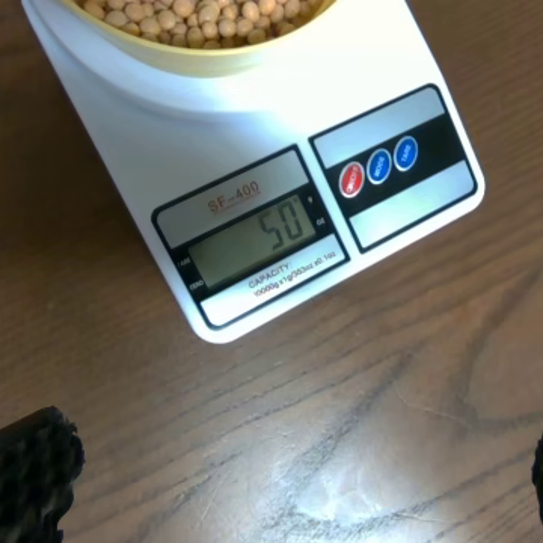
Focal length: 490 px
What's the distance between the gripper's fingertips and the display? Use cm.
=> 12.1 cm
Q: lateral offset of the scale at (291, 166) from the end effector's fingertips. Use cm.
=> 0.9 cm to the left
What lateral offset do the fingertips have to make up to be aligned with the pale yellow bowl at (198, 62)? Use cm.
=> 3.8 cm to the left
How far must the jaws travel forward to reach the level of the pale yellow bowl? Use cm.
=> 10.6 cm
